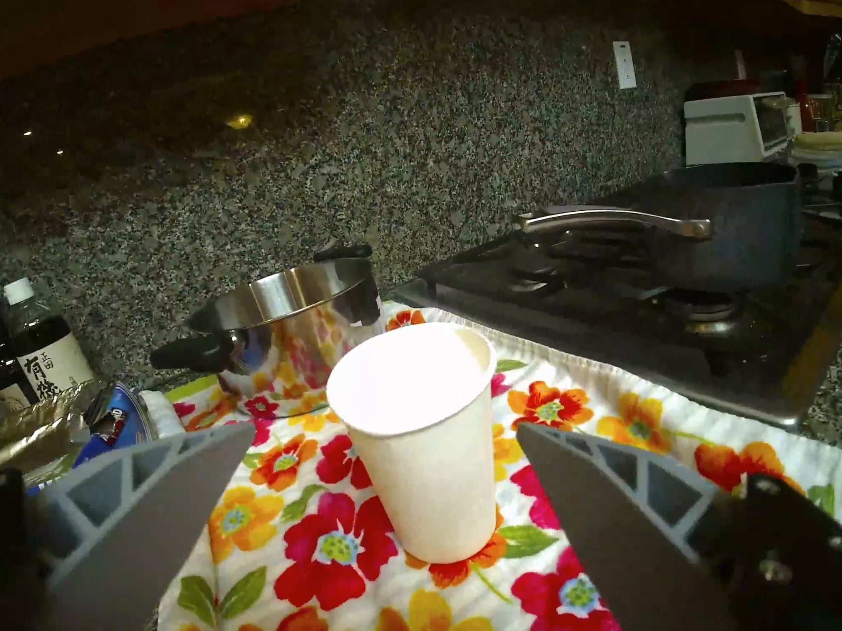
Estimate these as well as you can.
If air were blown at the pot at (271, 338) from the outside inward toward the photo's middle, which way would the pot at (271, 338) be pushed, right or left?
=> right
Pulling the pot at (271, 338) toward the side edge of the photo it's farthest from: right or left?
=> right
